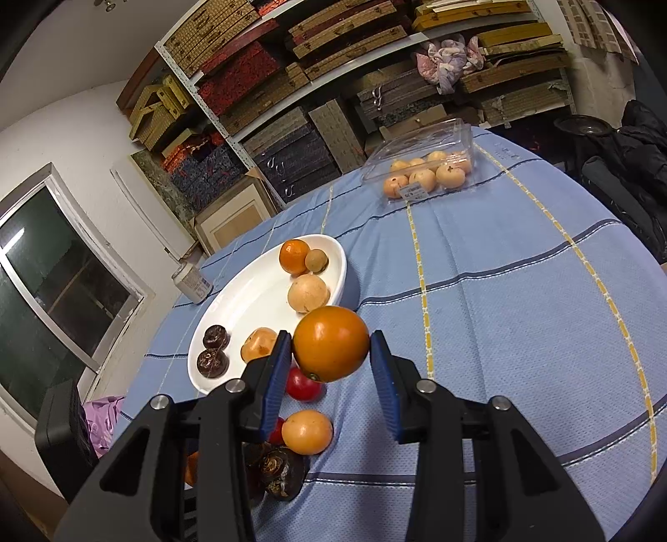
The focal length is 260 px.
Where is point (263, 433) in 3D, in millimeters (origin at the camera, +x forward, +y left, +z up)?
(61, 19, -45)

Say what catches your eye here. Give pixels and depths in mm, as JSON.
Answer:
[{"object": "orange fruit", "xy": [332, 342], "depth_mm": 111}, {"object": "plate", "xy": [250, 309], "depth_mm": 372}]

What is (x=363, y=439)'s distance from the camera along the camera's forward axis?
0.158 metres

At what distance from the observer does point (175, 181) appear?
149.7 centimetres

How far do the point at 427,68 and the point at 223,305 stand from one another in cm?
124.4

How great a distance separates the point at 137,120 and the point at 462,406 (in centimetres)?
198.8

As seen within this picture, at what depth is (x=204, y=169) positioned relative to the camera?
1429mm

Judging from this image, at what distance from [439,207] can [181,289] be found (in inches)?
21.15

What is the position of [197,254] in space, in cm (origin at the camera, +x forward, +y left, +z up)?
(161.7, 92.0, 13.9)

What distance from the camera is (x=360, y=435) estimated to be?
0.162m

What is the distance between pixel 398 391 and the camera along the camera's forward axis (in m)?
0.073

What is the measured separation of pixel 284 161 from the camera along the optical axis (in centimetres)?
130.5

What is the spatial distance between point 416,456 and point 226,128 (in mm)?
1529

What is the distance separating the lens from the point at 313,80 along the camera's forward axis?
970 millimetres

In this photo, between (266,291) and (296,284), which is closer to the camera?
(296,284)

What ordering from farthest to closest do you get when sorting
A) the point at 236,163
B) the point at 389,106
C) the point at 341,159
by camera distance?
1. the point at 236,163
2. the point at 341,159
3. the point at 389,106

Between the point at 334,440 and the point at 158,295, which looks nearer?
the point at 334,440

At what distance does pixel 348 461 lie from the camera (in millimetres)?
150
